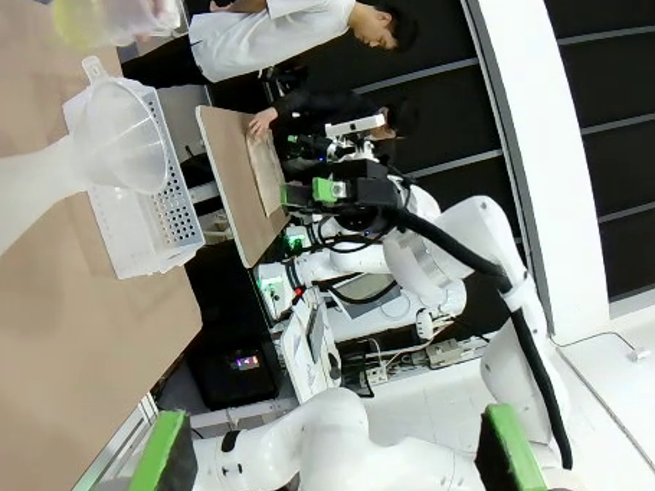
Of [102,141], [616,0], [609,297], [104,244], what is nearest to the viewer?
[102,141]

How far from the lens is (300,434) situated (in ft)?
2.636

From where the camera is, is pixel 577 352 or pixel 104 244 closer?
pixel 104 244

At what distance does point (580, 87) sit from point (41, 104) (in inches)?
191.39

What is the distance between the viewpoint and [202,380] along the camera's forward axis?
2.745 m

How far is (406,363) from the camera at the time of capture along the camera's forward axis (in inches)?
190.15

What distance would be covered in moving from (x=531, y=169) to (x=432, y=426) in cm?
245.0

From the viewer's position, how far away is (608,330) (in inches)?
178.71

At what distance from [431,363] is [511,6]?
3404 millimetres

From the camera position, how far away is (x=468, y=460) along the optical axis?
0.770 metres

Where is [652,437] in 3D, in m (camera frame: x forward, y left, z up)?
(2.952, -2.264, -1.305)

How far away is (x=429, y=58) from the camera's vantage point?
4.731 meters

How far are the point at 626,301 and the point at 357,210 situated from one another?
5.050 meters

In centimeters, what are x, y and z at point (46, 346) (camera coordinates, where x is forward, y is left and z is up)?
(49.9, 30.4, -10.5)

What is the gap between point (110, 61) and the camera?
844 mm

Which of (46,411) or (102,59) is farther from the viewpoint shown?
(102,59)

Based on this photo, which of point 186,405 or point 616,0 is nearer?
point 186,405

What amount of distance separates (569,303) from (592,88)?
6.855ft

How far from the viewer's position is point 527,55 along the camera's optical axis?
429.6 cm

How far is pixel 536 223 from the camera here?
4577 mm

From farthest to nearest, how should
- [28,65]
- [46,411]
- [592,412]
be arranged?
[592,412] > [28,65] > [46,411]

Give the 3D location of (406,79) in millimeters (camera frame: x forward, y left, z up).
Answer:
(4729, -739, 1571)

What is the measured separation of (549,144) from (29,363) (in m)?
4.716
